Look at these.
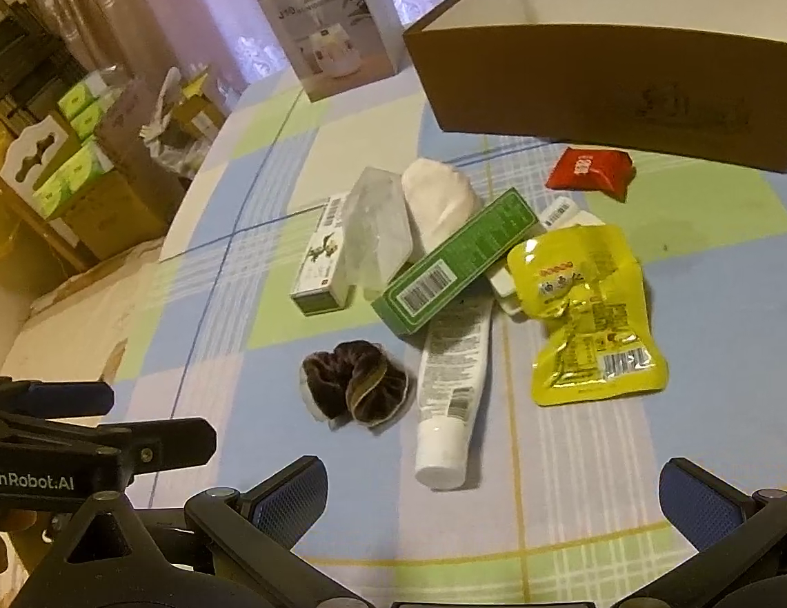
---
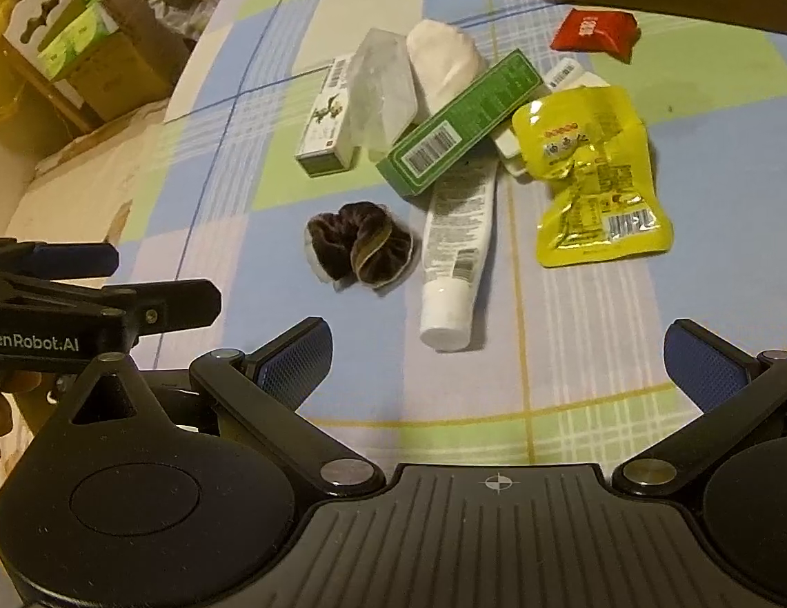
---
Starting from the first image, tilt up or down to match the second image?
down
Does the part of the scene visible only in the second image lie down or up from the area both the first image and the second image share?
down
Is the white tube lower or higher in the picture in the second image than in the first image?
higher
